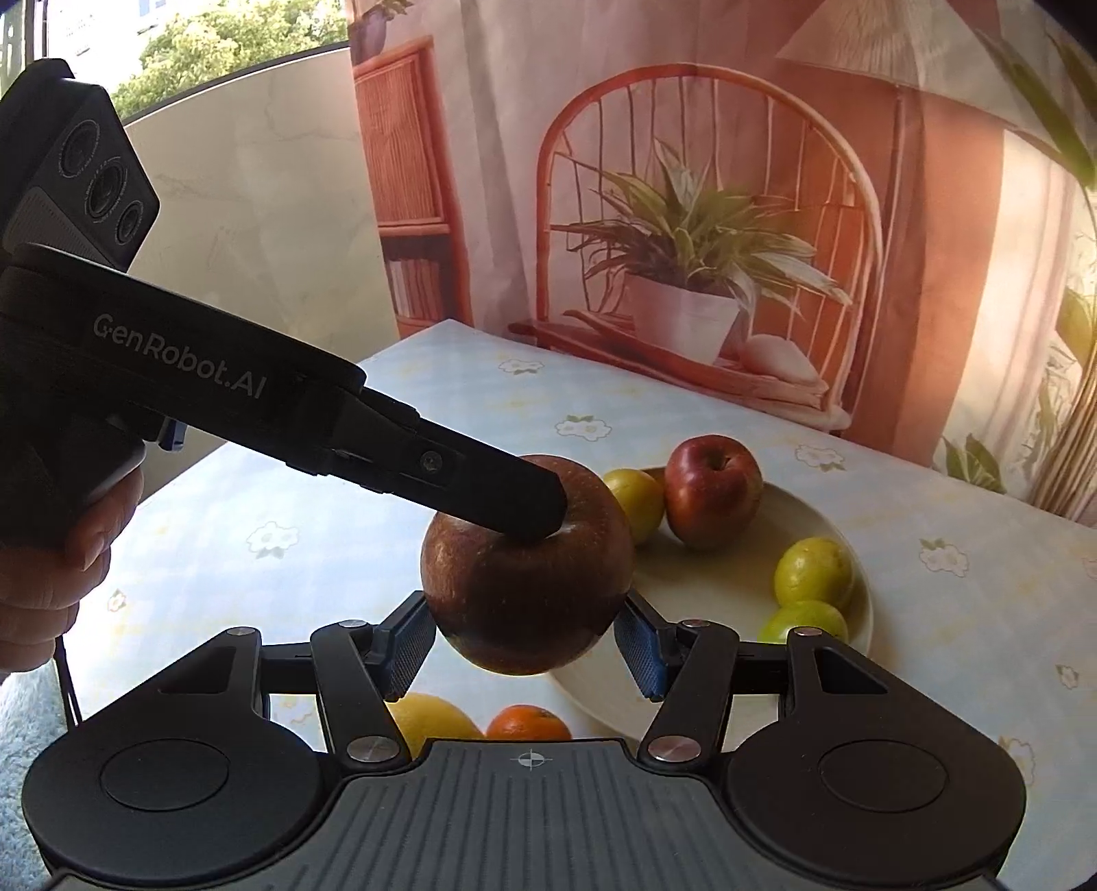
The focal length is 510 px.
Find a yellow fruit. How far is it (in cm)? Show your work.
Position in the image: (637, 493)
Endpoints: (626, 469), (655, 530)
Size in the image = √((655 - 626)² + (530 - 469)²) = 68 px
Physical size ≈ 3.9 cm
Depth = focal length · physical size / size in the image = 510 · 3.9 / 68 = 29.2 cm
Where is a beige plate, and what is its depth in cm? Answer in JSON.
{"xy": [729, 586], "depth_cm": 27.3}
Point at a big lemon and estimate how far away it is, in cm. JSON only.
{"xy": [816, 567], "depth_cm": 22.9}
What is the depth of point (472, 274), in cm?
68.7
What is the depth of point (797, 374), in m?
0.484
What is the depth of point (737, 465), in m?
0.274
